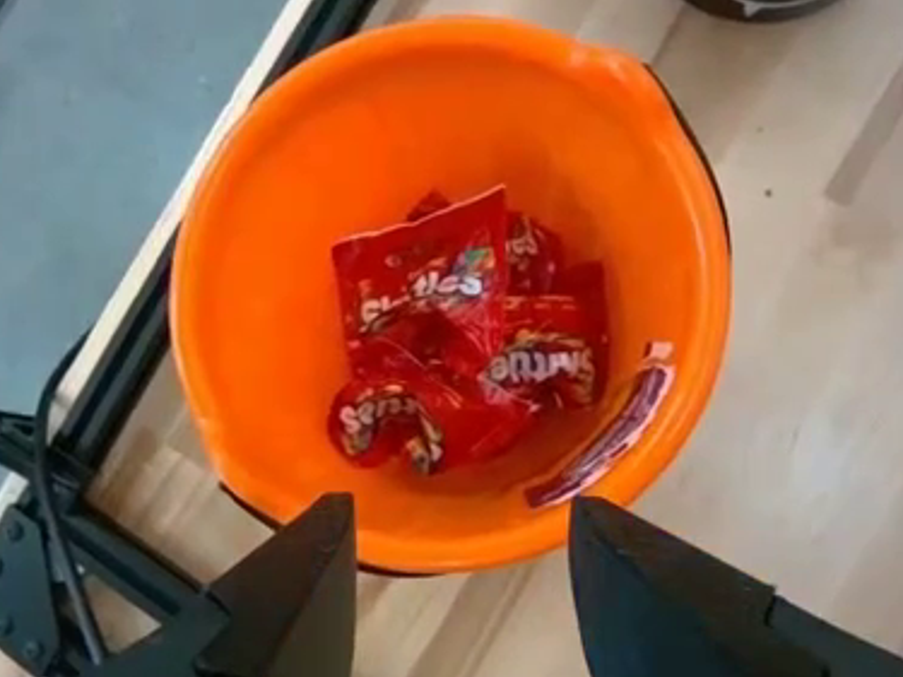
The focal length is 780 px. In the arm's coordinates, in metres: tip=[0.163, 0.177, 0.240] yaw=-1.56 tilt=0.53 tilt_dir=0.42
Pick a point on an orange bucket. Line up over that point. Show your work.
Orange bucket: at (453, 107)
Going straight down, the gripper lands at: (526, 515)
Gap right in the picture ≈ -0.023 m
Gap up in the picture ≈ 0.137 m
Picture right, in the arm's axes = (cos(yaw), sin(yaw)) = (cos(-1.56), sin(-1.56)) = (0.011, -1.000)
Picture up, in the arm's axes = (-sin(yaw), cos(yaw)) = (1.000, 0.011)
Move = gap right * picture right + gap up * picture up = -0.023 * (0.011, -1.000) + 0.137 * (1.000, 0.011) = (0.137, 0.025) m
Target = tip + move = (0.163, 0.177) + (0.137, 0.025) = (0.300, 0.202) m
Length of the move = sqrt(0.137^2 + 0.025^2) = 0.139 m
Already lined up (within 0.02 m)? 0.139 >= 0.02, so no
